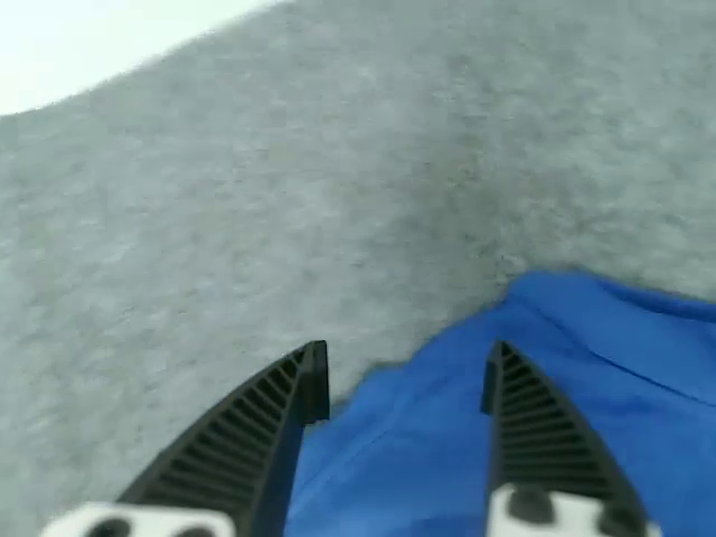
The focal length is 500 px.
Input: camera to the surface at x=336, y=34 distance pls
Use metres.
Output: 0.307m
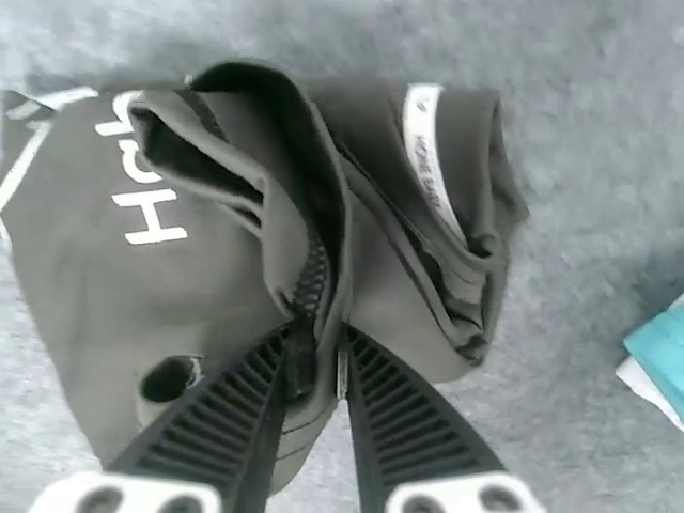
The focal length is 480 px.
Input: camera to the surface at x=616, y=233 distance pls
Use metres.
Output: 0.194m
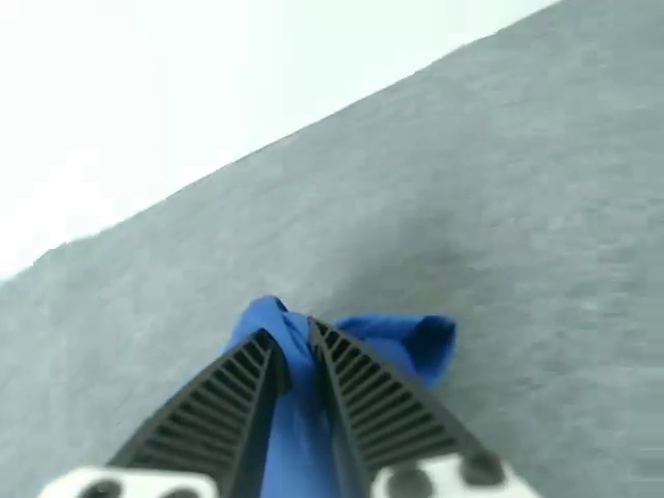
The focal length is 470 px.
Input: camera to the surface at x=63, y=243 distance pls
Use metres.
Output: 0.439m
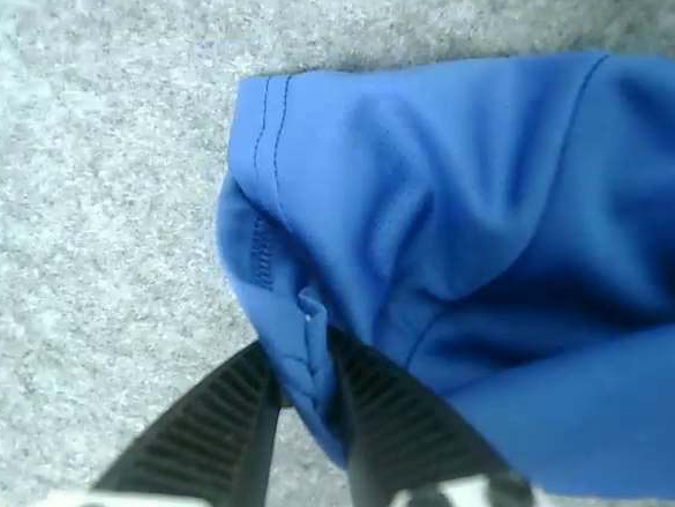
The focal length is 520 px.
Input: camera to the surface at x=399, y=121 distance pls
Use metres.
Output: 0.136m
